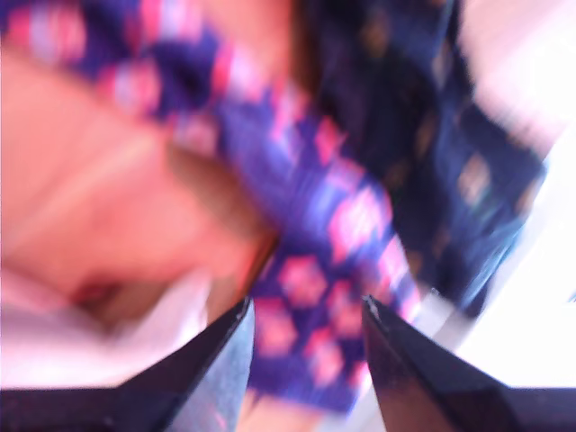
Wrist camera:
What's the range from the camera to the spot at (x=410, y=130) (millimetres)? 185 millimetres
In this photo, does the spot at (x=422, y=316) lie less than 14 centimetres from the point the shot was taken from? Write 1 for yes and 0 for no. 0
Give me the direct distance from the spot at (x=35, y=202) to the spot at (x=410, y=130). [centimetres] 15 centimetres
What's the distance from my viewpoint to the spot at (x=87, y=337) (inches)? 6 inches
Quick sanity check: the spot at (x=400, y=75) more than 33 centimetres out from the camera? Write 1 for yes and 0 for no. 0
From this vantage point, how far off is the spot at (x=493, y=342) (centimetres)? 28 centimetres
